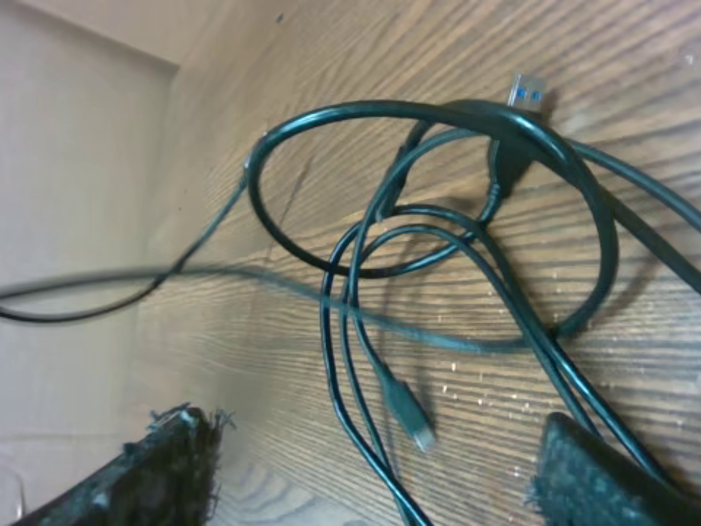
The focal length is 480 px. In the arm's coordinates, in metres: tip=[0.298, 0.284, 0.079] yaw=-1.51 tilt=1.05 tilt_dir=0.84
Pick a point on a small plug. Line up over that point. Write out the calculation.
Small plug: at (403, 403)
Going straight down, the gripper lands at: (599, 414)
Offset right in the picture ≈ -0.094 m
Offset up in the picture ≈ -0.001 m
Picture right, in the arm's axes = (cos(yaw), sin(yaw)) = (cos(-1.51), sin(-1.51)) = (0.061, -0.998)
Picture up, in the arm's axes = (-sin(yaw), cos(yaw)) = (0.998, 0.061)
Move = offset right × picture right + offset up × picture up = -0.094 × (0.061, -0.998) + (-0.001) × (0.998, 0.061) = (-0.007, 0.094) m
Target = tip + move = (0.298, 0.284) + (-0.007, 0.094) = (0.291, 0.378) m
Distance to move = √((-0.007)² + 0.094²) = 0.094 m
Lined up before the move (within 0.02 m)? 0.094 ≥ 0.02, so no
